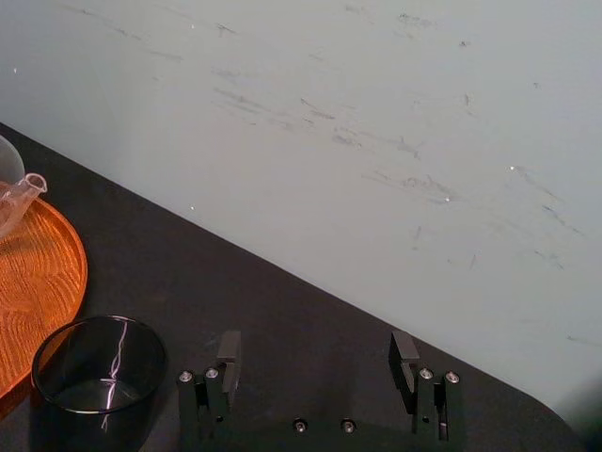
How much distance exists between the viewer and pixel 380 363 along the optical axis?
0.365 metres

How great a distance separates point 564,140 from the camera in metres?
0.314

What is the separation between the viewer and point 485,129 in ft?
1.080

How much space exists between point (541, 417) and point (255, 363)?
30.7 centimetres

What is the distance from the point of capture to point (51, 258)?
12.78 inches

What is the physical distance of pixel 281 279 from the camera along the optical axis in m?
0.429

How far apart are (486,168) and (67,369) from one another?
365 mm

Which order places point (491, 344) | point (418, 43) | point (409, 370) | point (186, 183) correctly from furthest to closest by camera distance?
1. point (186, 183)
2. point (491, 344)
3. point (418, 43)
4. point (409, 370)

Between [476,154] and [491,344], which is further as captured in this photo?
[491,344]

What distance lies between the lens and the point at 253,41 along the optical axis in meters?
0.363

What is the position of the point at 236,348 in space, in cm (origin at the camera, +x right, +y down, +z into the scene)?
(-2.9, 5.2, 16.4)

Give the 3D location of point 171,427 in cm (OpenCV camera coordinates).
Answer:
(-8.5, 12.7, 23.9)

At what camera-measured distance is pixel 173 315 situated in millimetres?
323

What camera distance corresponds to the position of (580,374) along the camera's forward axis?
38.6cm

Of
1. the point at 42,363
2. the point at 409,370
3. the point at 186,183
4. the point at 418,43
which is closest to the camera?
the point at 409,370

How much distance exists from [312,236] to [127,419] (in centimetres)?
27.0

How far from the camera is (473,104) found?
325 mm

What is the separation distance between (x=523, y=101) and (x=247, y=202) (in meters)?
0.290

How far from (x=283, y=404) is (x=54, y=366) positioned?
158mm

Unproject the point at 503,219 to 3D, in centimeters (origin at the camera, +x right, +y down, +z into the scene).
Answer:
(19.2, -1.1, 35.2)

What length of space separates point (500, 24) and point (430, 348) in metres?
0.321

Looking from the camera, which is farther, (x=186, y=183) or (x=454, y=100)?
(x=186, y=183)

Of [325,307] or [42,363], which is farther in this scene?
[325,307]
